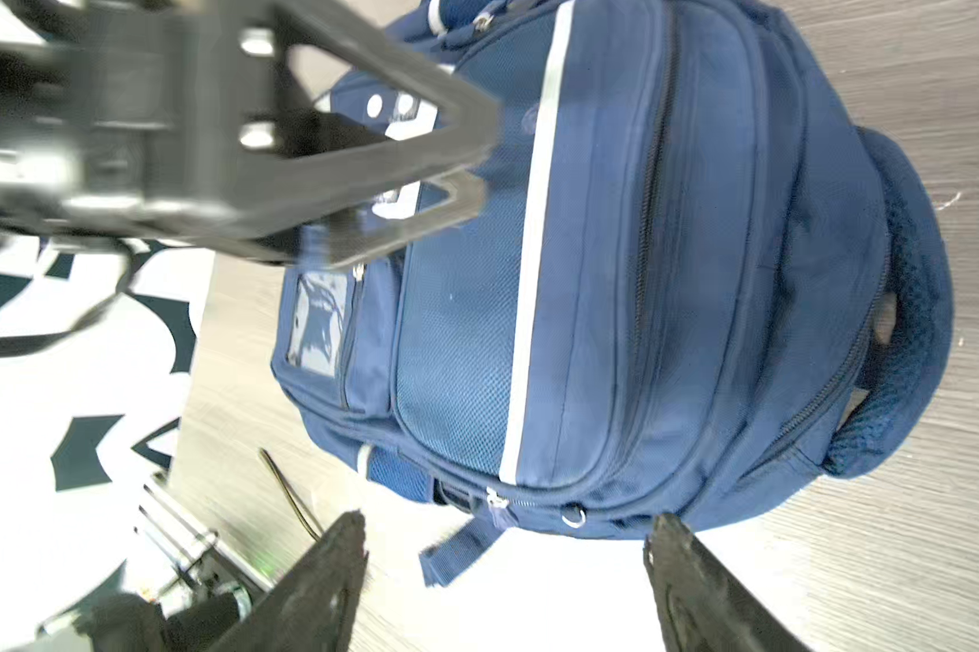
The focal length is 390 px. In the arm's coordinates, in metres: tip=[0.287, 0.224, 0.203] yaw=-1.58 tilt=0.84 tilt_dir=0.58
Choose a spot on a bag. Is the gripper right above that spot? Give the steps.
Bag: at (604, 359)
Going straight down, the gripper lands at: (610, 469)
Gap right in the image ~ 0.002 m
Gap up in the image ~ 0.042 m
Image right, in the arm's axes = (cos(yaw), sin(yaw)) = (cos(-1.58), sin(-1.58)) = (-0.009, -1.000)
Image up, in the arm's axes = (-sin(yaw), cos(yaw)) = (1.000, -0.009)
Move = gap right * image right + gap up * image up = 0.002 * (-0.009, -1.000) + 0.042 * (1.000, -0.009) = (0.042, -0.002) m
Goal = tip + move = (0.287, 0.224) + (0.042, -0.002) = (0.329, 0.222) m
Length of the move = sqrt(0.042**2 + (-0.002)**2) = 0.042 m
Lined up (within 0.02 m)? 0.042 >= 0.02, so no
